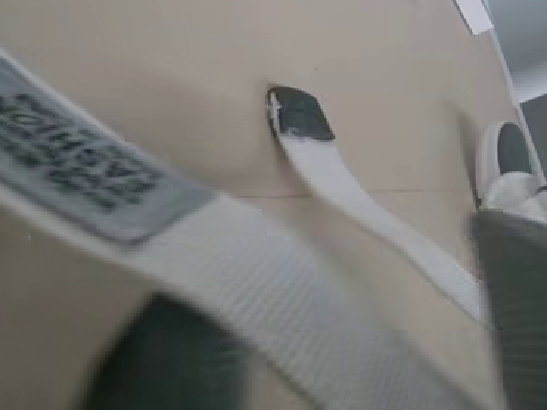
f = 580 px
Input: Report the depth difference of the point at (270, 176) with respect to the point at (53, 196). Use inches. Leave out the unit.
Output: 4.0
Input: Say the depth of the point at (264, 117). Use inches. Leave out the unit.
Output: 7.1
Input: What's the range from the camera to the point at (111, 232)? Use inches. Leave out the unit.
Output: 2.7
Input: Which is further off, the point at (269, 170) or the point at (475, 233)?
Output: point at (269, 170)
